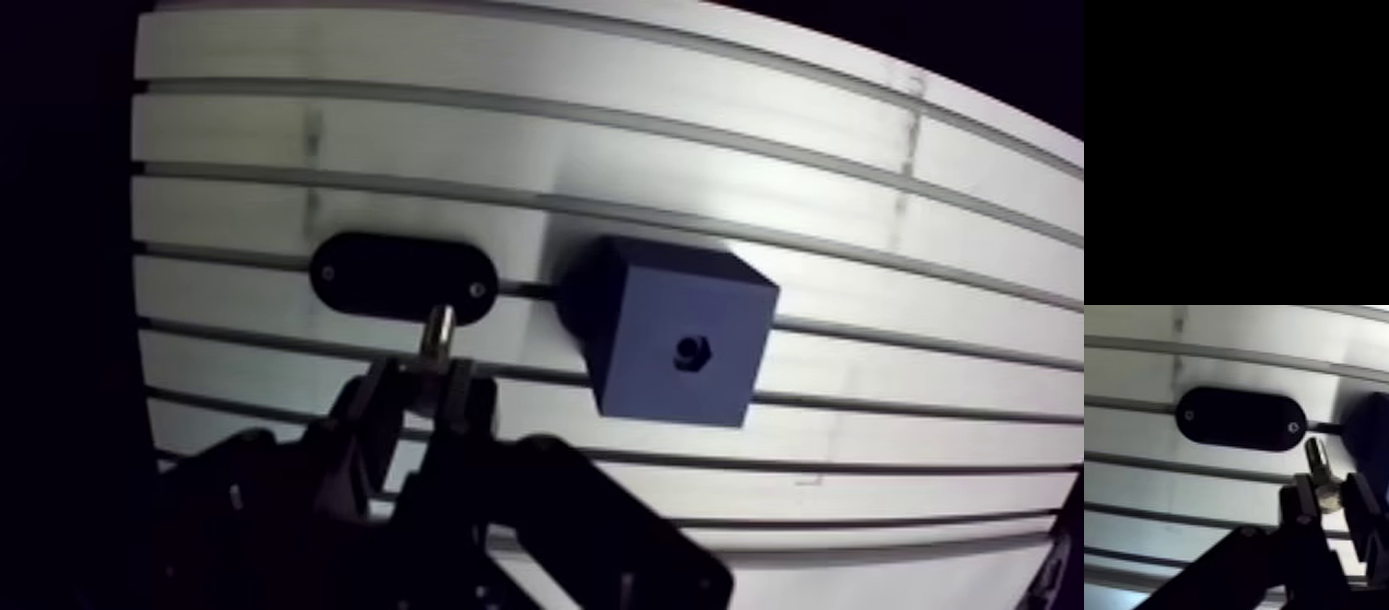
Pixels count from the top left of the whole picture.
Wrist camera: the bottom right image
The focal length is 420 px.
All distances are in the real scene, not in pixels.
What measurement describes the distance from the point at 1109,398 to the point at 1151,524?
0.390 feet

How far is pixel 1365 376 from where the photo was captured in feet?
1.09

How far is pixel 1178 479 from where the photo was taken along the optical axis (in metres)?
0.36

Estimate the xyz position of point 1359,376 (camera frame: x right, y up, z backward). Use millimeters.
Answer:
(102, 67, -332)

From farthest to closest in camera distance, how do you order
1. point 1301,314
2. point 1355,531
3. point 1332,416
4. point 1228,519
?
point 1228,519 → point 1332,416 → point 1301,314 → point 1355,531

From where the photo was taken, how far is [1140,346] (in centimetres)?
32.3

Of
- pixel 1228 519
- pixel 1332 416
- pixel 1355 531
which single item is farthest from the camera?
pixel 1228 519

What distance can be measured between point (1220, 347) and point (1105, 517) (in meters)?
0.19

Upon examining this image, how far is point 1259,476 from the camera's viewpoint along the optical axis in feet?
1.19

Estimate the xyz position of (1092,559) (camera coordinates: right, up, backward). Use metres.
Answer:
(-0.143, -0.101, -0.390)

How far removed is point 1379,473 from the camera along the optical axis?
0.30m

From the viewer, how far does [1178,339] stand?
1.034 feet

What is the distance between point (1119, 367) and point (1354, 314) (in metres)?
0.19

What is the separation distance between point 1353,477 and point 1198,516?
227 millimetres

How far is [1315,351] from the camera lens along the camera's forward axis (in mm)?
318

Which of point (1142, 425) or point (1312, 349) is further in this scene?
point (1142, 425)

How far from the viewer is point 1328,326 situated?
0.31 meters

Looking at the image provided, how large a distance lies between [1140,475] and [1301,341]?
0.17m

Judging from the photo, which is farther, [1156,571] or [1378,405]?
[1156,571]

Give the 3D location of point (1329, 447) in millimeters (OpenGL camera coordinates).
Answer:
(78, 8, -346)

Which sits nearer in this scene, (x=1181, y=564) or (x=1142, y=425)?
(x=1142, y=425)

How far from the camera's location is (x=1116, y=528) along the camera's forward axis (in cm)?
37.6

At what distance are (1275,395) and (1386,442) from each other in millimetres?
94
